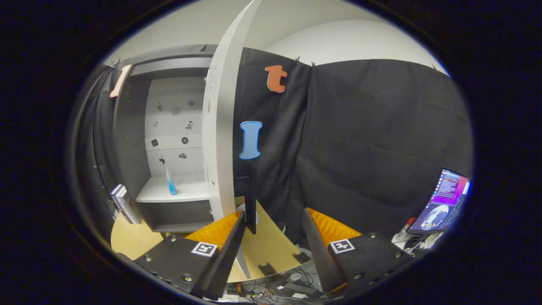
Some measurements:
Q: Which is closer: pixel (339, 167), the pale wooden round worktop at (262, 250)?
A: the pale wooden round worktop at (262, 250)
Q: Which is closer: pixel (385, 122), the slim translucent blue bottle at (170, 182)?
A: the slim translucent blue bottle at (170, 182)
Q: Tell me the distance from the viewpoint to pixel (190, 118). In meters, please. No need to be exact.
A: 0.61 m
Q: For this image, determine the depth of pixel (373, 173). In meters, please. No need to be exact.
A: 0.63 m
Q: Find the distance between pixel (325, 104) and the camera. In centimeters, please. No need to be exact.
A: 87 cm
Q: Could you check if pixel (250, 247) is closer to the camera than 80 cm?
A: yes
